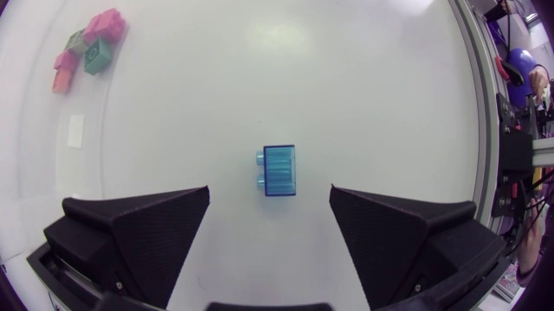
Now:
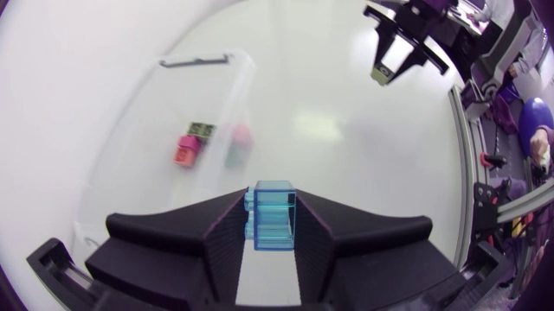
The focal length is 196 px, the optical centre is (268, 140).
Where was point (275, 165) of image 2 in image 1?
[152, 50]
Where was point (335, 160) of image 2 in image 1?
[252, 23]
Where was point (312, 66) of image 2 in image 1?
out of view
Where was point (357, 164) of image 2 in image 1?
[296, 28]
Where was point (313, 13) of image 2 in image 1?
out of view
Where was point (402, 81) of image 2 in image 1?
out of view
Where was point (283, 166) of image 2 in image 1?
[163, 48]
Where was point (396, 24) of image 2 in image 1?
out of view
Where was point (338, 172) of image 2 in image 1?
[259, 41]
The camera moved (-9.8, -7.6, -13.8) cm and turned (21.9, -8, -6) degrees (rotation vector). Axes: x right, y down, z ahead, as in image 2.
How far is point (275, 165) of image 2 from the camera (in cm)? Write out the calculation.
Same point in image 1: (152, 50)
Lens distortion: too large to triangulate
Depth ≈ 33.6 cm
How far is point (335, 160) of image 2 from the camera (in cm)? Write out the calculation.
Same point in image 1: (252, 23)
Lens distortion: too large to triangulate
Depth ≈ 32.6 cm
